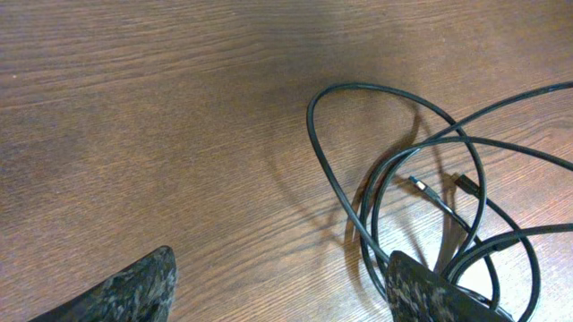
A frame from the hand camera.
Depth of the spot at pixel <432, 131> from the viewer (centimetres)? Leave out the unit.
30.2
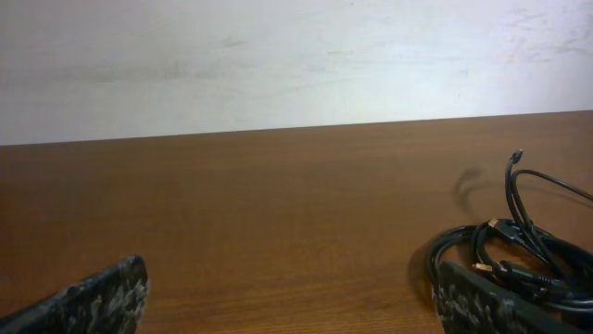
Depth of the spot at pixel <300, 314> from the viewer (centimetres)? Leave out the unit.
26.7
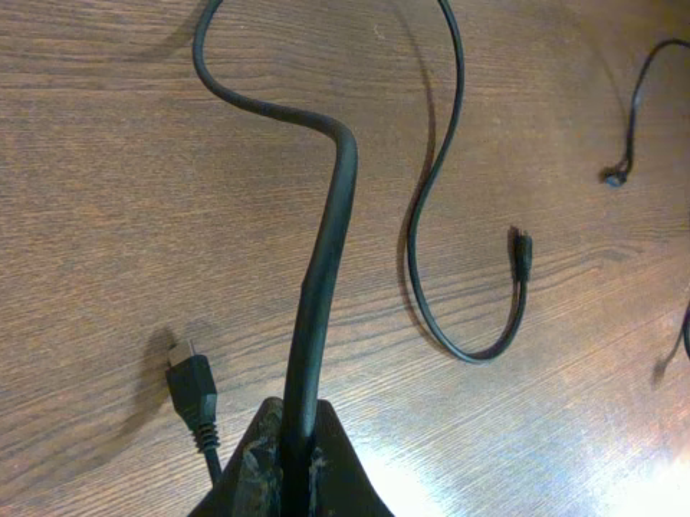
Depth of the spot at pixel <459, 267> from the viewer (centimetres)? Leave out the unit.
36.3
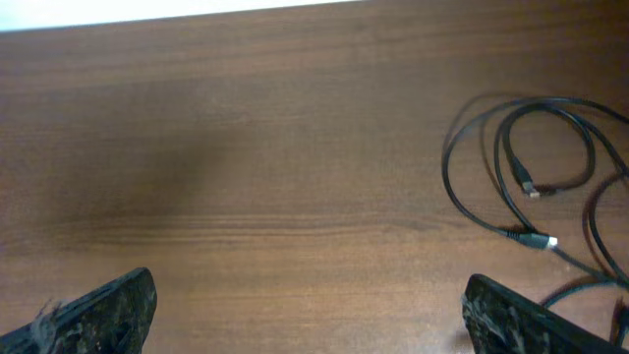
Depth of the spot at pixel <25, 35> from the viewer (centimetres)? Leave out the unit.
58.7
